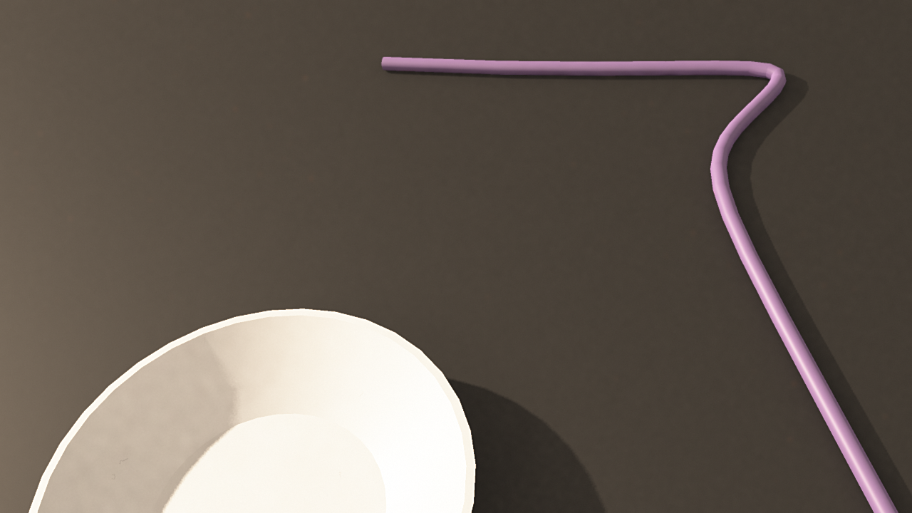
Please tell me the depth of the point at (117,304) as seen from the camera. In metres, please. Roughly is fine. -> 0.43 metres.
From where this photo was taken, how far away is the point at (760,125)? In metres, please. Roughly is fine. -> 0.44 metres.
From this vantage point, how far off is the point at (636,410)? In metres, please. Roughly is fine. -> 0.35 metres.
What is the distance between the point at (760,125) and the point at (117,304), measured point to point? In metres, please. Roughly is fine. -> 0.29 metres.
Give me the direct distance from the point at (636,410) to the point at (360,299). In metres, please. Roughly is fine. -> 0.12 metres.
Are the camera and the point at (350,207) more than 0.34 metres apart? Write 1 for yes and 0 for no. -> 1
